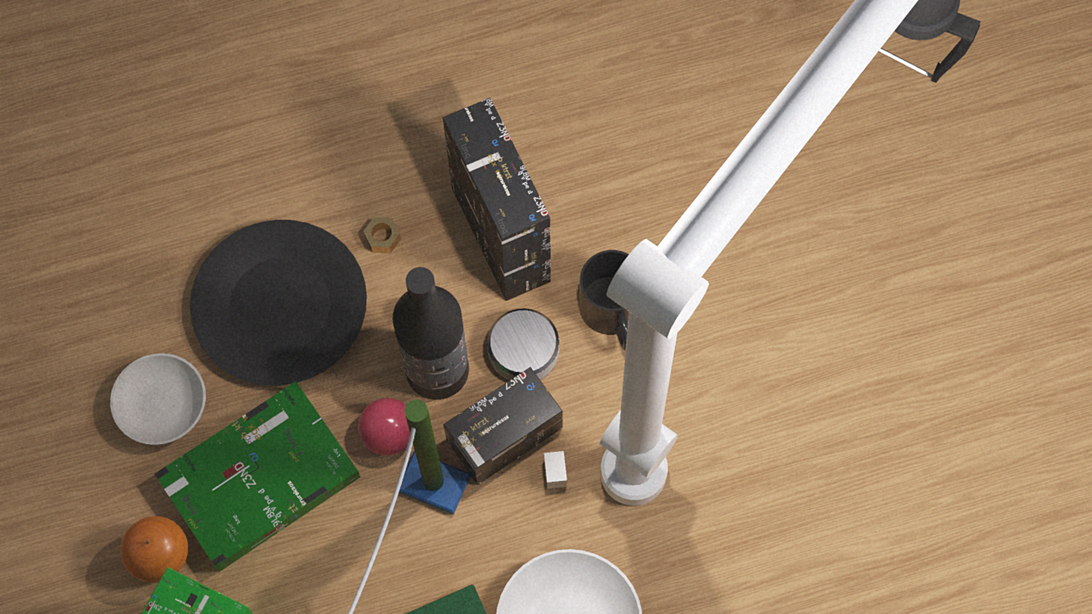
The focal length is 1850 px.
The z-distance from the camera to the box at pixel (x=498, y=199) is 205 cm.
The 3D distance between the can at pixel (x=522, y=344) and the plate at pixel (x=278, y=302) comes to 30 cm.
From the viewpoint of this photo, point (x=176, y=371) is 219 cm away.
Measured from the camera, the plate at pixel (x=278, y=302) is 223 cm away.
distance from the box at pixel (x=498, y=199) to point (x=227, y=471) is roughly 45 cm
